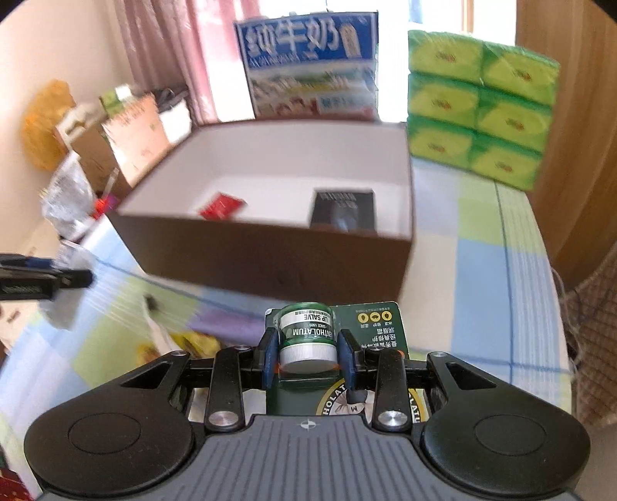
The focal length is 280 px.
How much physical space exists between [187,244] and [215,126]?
0.26m

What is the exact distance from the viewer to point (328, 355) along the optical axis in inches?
4.77

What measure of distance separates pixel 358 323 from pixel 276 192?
0.34 meters

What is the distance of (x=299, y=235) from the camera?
0.23 m

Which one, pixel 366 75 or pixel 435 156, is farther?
pixel 435 156

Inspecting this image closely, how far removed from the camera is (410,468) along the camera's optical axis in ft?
0.14

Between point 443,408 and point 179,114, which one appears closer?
point 443,408

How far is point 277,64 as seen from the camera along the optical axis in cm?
38.4

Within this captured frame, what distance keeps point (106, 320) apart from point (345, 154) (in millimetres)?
437

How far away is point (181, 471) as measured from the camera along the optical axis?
0.129 feet

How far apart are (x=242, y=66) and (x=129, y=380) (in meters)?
0.49

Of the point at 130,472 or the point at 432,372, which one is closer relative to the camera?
the point at 130,472

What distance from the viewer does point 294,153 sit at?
0.44 m

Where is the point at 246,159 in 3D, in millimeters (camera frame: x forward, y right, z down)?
(473, -107, -187)

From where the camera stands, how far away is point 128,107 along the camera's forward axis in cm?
95.2

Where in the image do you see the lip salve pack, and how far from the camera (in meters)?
(309,339), 0.125 meters

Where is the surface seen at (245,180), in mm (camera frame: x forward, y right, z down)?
(493, -111, -153)

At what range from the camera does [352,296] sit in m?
0.28
